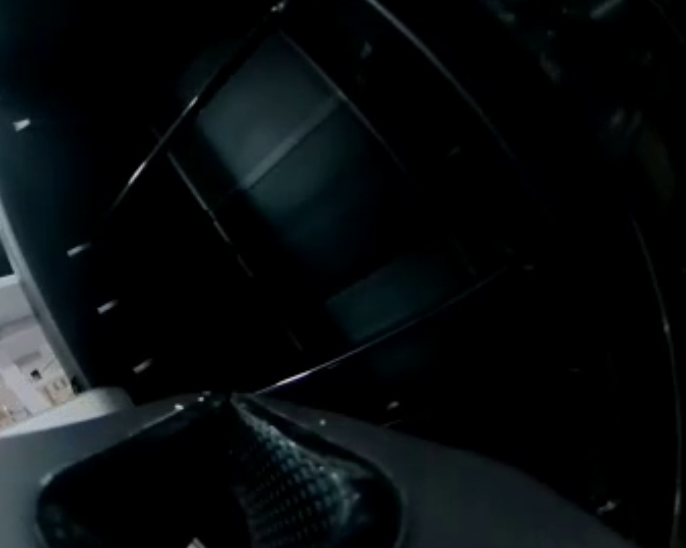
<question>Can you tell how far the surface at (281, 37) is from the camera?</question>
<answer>365 millimetres.</answer>
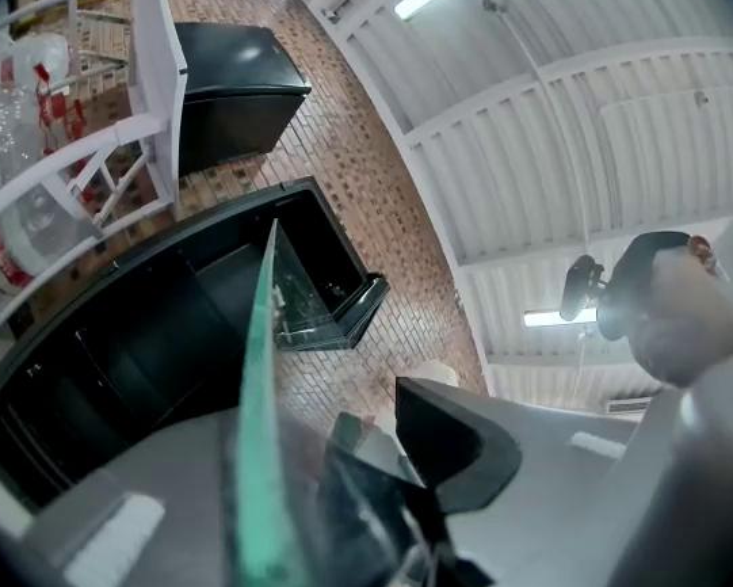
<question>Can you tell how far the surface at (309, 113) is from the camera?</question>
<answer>937 millimetres.</answer>
